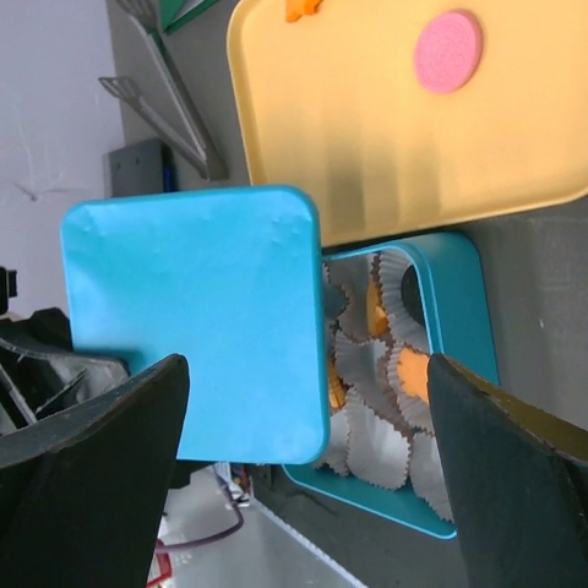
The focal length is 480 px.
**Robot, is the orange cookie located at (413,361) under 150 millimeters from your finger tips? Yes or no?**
no

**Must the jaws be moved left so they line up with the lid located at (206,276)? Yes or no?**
yes

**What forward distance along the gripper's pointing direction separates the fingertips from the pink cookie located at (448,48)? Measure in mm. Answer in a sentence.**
Counting only the direction the gripper points, the pink cookie located at (448,48) is ahead of the jaw tips by 214 millimeters.

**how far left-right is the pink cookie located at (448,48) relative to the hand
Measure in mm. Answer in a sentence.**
The lateral move that lines the hand up with the pink cookie located at (448,48) is 81 millimeters to the right.

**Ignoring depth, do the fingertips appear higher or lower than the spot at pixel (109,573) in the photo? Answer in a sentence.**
In the photo, the fingertips appear higher than the spot at pixel (109,573).

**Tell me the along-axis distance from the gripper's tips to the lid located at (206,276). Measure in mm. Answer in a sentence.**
The approach-axis offset between the TCP and the lid located at (206,276) is 130 millimeters.

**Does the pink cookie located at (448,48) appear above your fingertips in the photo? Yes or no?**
Yes.

